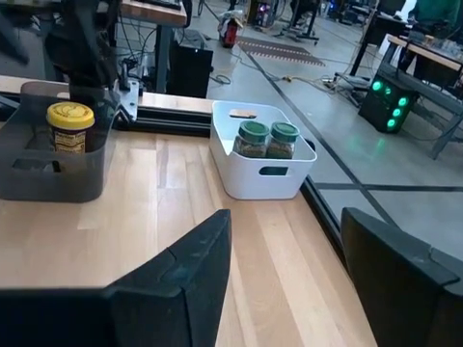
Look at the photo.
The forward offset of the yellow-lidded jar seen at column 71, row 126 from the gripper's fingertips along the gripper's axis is 26 centimeters.
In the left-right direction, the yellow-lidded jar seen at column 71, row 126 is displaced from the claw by 22 centimeters to the left.
